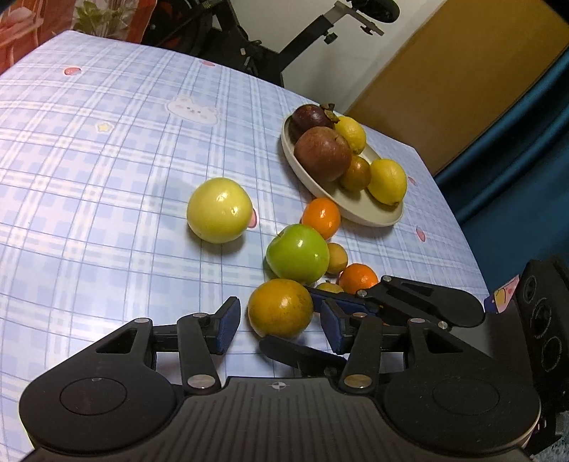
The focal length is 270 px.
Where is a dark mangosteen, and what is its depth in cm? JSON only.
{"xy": [309, 117], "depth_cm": 28.3}
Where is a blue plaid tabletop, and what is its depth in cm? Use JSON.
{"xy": [107, 149], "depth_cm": 18.4}
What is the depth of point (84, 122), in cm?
18.3
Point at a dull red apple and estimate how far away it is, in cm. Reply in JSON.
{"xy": [322, 155], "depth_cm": 24.6}
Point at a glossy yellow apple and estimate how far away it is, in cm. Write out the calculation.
Position in the image: (219, 210)
Edge pixels: (199, 238), (239, 185)
Apparent span = sqrt((239 - 199)^2 + (238 - 185)^2) = 66 px
True span ≈ 4.4 cm
Distance = focal length * true span / apparent span = 270 * 4.4 / 66 = 18.0 cm
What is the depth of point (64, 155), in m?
0.159
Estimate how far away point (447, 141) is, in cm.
57.5
